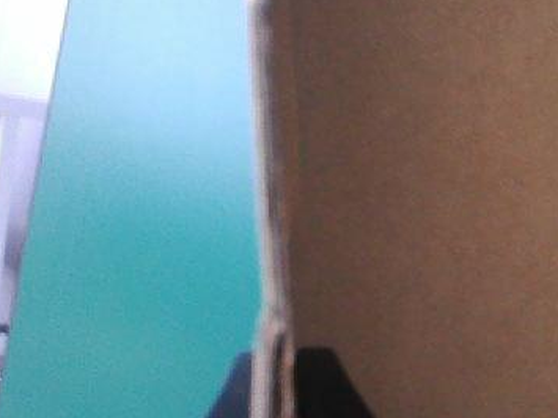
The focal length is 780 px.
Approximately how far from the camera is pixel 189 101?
0.42 m

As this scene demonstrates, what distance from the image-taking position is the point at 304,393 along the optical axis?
0.10 m

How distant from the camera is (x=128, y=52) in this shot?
0.46 metres

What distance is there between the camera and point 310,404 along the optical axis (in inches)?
3.83

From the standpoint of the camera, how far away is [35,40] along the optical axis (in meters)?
1.83

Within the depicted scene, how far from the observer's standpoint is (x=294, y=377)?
0.10 meters

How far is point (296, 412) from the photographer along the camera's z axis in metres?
0.10

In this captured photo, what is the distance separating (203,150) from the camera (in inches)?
16.30

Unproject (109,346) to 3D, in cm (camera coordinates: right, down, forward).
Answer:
(-9.9, 8.0, 45.5)

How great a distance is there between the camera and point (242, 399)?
3.88 inches
